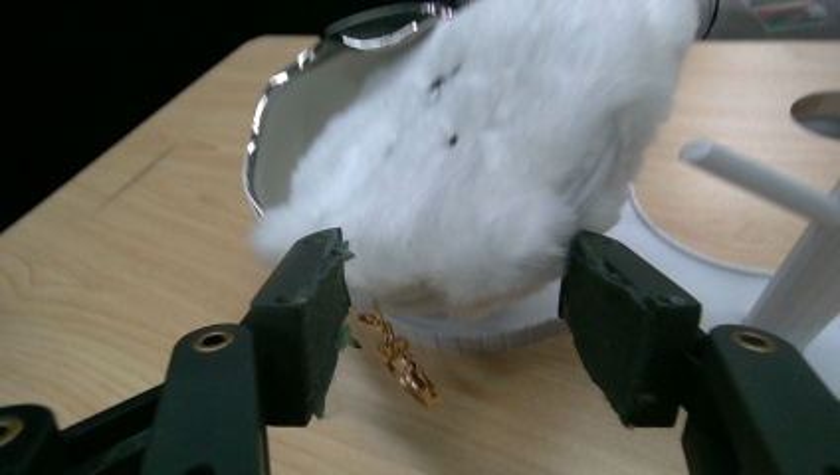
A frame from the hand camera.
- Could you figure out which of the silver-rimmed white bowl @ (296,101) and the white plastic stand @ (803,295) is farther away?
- the silver-rimmed white bowl
